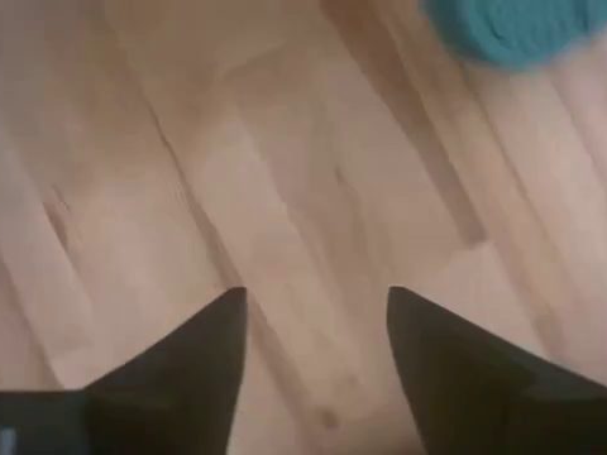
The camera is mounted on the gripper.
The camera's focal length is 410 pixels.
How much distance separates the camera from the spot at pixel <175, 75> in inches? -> Approximately 9.3 inches.
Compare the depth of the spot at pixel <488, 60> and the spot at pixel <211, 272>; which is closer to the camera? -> Looks like the spot at pixel <488, 60>.
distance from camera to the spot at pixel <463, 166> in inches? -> About 8.8 inches.
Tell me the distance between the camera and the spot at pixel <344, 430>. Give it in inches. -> I'd estimate 9.3 inches.
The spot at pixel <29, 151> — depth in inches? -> I'd estimate 9.7 inches.
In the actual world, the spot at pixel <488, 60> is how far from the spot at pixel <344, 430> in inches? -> I get 8.0 inches.
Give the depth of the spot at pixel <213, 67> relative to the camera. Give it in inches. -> Depth: 9.2 inches.
